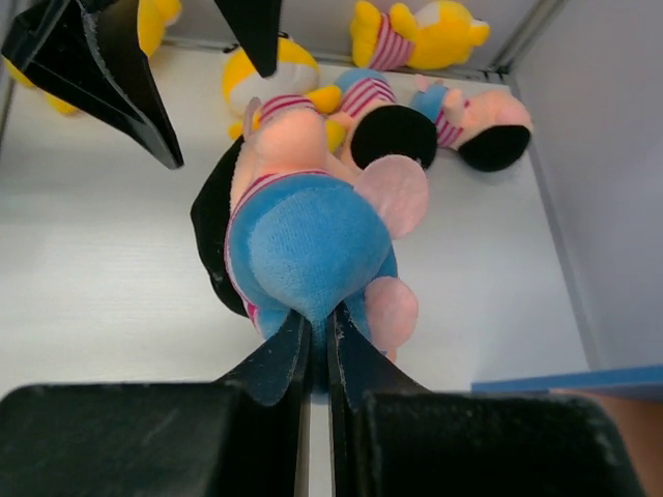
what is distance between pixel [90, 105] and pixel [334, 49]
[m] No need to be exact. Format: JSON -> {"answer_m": 0.53}
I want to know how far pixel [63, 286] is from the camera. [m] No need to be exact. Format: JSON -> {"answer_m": 0.41}
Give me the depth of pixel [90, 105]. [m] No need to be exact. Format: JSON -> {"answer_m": 0.19}
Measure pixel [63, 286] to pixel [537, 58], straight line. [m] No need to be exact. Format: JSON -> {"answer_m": 0.74}
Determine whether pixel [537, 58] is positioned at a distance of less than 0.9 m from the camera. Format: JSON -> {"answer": true}
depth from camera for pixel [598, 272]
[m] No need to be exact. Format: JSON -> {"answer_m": 0.54}
